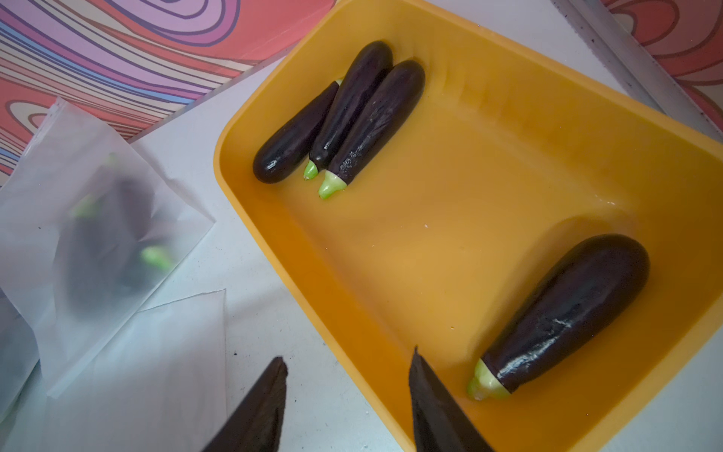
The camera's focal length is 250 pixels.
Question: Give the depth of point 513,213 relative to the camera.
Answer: around 0.227 m

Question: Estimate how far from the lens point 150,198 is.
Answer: around 0.360 m

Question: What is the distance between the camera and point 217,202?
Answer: around 0.338 m

